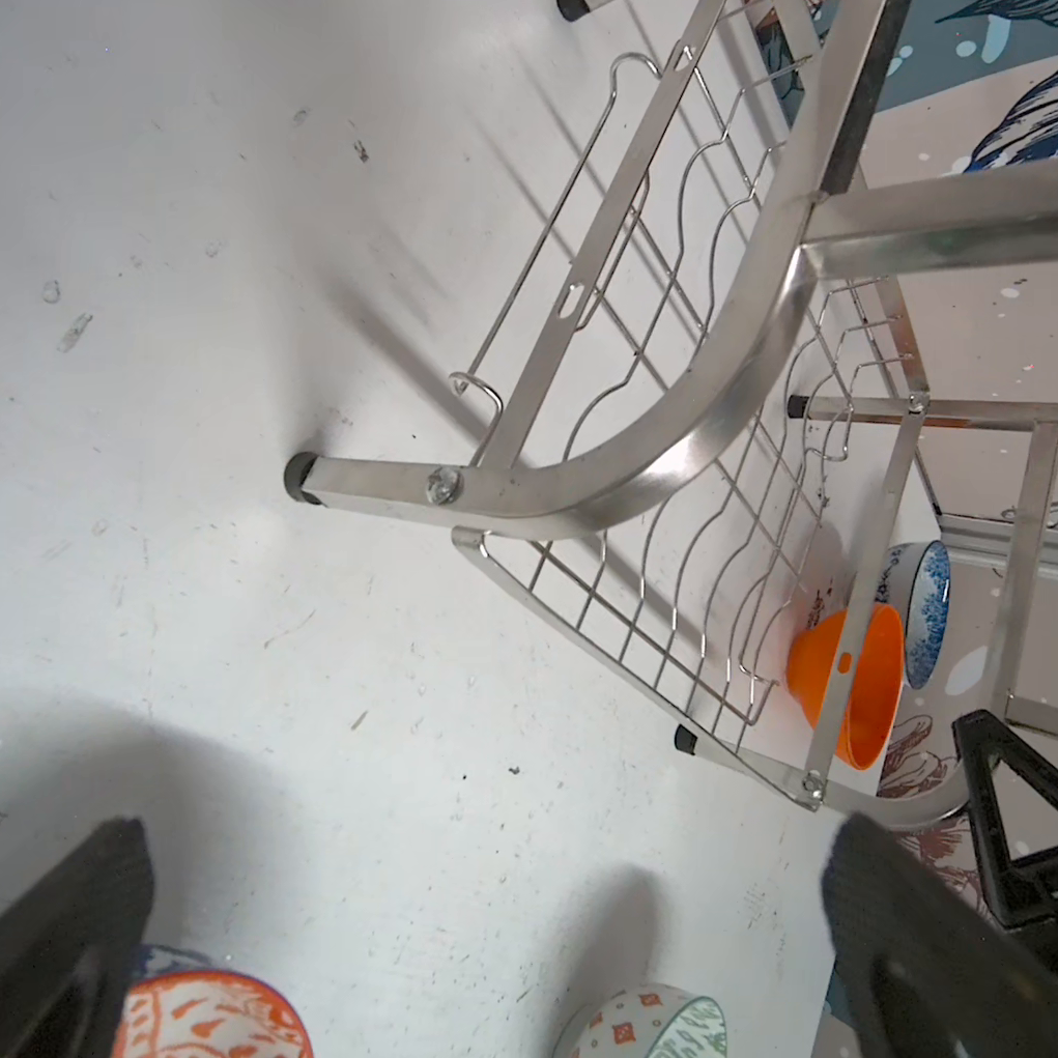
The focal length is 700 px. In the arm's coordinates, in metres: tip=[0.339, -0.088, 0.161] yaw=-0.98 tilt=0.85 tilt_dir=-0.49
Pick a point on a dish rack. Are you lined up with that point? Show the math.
Dish rack: at (642, 491)
Spot straight below the gripper: (104, 600)
Error right in the picture ~ 0.059 m
Error up in the picture ~ 0.038 m
Picture right, in the arm's axes = (cos(yaw), sin(yaw)) = (cos(-0.98), sin(-0.98)) = (0.557, -0.830)
Picture up, in the arm's axes = (-sin(yaw), cos(yaw)) = (0.830, 0.557)
Move = error right * picture right + error up * picture up = 0.059 * (0.557, -0.830) + 0.038 * (0.830, 0.557) = (0.064, -0.028) m
Goal = tip + move = (0.339, -0.088) + (0.064, -0.028) = (0.403, -0.116) m
Distance to move = sqrt(0.064**2 + (-0.028)**2) = 0.070 m
Lined up (within 0.02 m)? 0.070 >= 0.02, so no
